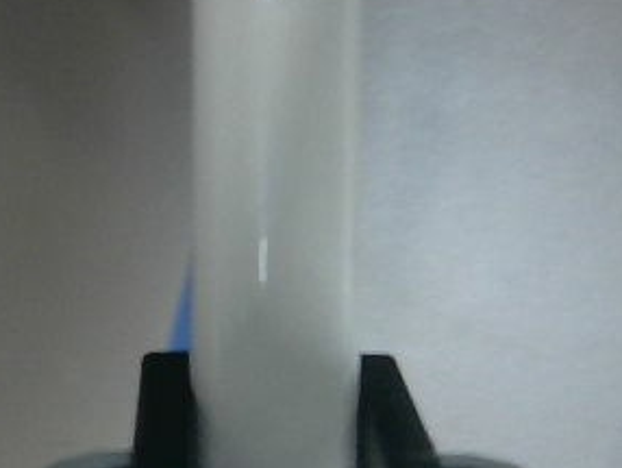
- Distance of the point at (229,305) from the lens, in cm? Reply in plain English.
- Around 13.4 cm.
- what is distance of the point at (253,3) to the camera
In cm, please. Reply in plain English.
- About 12.8 cm.
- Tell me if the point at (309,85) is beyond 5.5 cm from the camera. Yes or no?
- yes
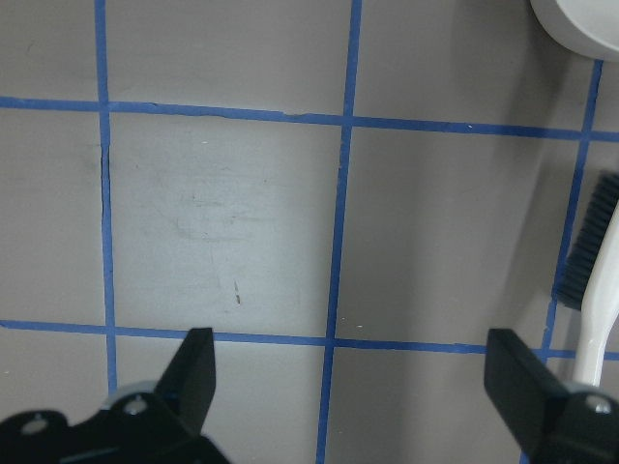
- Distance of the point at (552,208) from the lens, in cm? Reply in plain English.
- Around 46.9 cm.
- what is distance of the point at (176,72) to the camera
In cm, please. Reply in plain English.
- About 43.6 cm.
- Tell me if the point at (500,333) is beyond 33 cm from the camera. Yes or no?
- no
